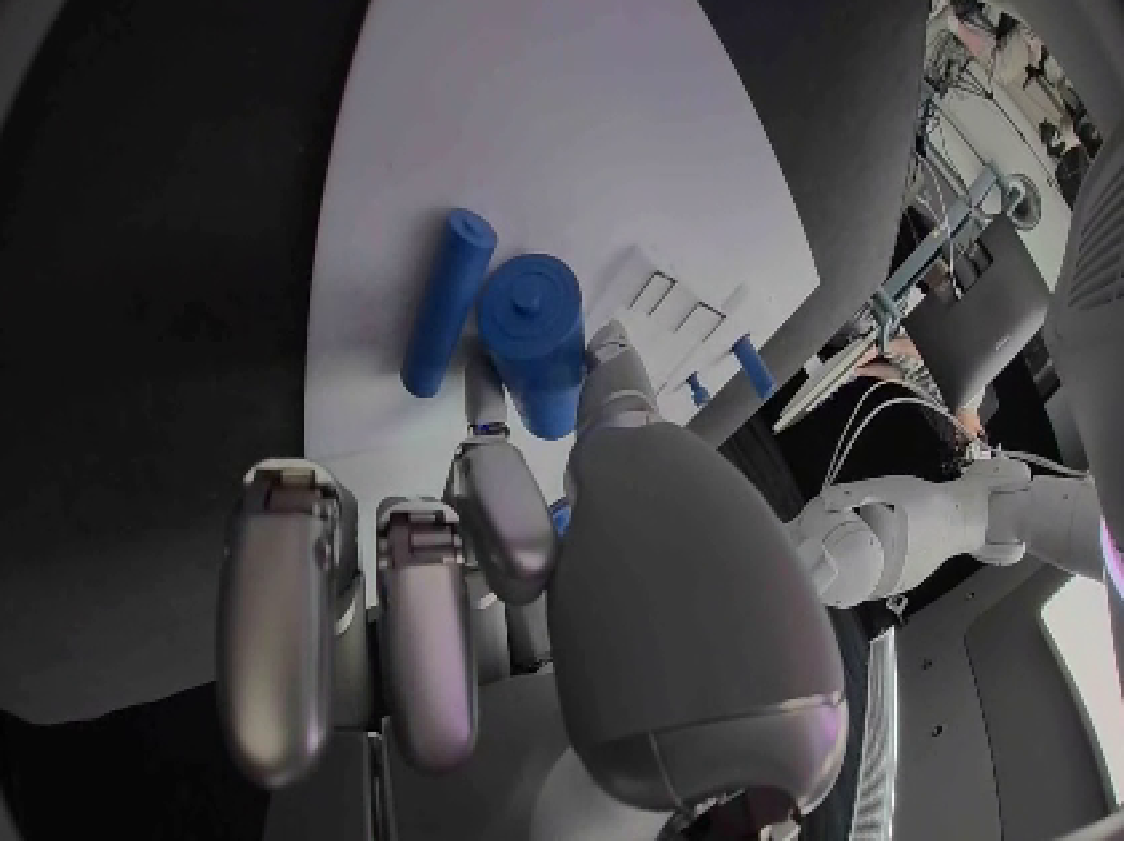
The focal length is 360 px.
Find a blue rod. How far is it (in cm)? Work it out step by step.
Location: (447, 295)
Edges: (416, 393), (475, 215)
Span in pixels = √((475 - 416)² + (393 - 215)²) = 188 px
Physical span ≈ 4.7 cm
Depth = focal length · physical span / span in pixels = 360 · 4.7 / 188 = 9.0 cm
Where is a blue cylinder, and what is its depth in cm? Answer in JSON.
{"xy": [532, 327], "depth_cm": 10.2}
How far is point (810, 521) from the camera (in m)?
0.371
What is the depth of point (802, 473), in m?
2.160
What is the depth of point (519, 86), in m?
0.067
